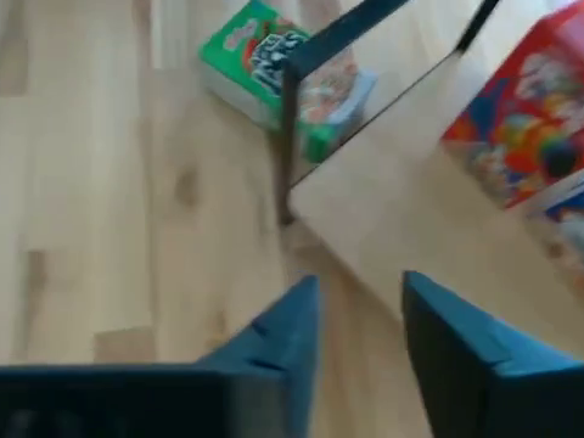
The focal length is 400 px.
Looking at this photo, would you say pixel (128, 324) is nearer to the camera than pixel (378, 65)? Yes.
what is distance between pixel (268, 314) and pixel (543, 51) 19.5 centimetres.
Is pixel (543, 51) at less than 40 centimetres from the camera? Yes.
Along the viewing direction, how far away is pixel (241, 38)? 31.6 centimetres.
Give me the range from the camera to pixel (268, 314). 7.9 centimetres.
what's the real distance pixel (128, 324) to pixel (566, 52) 30.6 centimetres.
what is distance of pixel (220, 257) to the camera 30.2 centimetres.
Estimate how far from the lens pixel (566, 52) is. 17.5 centimetres.
